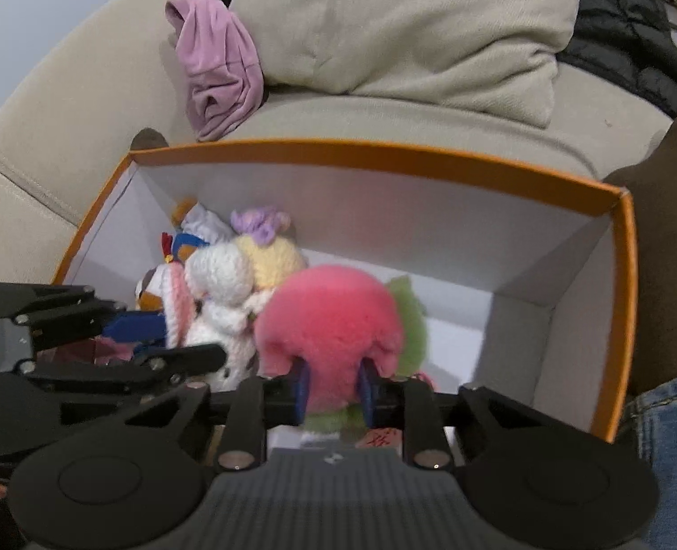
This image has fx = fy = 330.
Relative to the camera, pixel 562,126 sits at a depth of 22.2 cm.
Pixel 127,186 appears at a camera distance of 20.7 cm.
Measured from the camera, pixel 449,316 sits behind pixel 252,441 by 13.0 cm.
